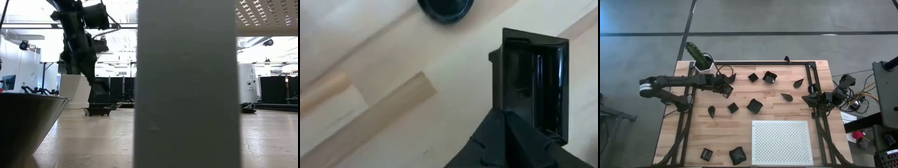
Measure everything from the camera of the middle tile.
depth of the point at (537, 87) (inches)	5.3
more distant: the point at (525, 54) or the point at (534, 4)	point at (534, 4)
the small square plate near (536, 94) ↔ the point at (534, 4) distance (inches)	4.1
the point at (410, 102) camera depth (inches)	8.3
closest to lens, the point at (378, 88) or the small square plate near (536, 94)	small square plate near (536, 94)
